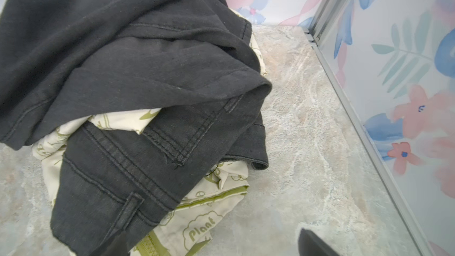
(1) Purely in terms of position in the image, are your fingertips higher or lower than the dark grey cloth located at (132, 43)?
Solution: Lower
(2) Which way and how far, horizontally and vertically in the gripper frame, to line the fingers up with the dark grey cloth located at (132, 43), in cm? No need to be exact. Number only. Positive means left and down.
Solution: 7, -9
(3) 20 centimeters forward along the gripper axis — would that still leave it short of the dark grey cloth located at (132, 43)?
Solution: No
